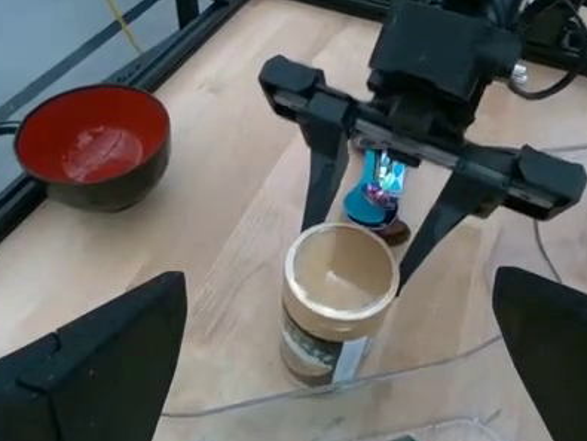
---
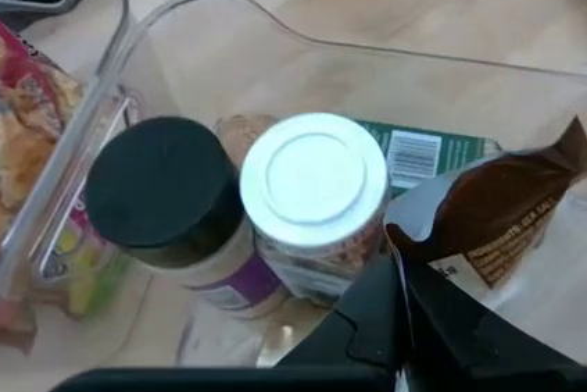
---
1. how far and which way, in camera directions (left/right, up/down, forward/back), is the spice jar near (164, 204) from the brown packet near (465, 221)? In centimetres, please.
8.3 cm left / 0.3 cm up / 2.5 cm forward.
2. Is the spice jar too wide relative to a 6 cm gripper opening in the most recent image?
No.
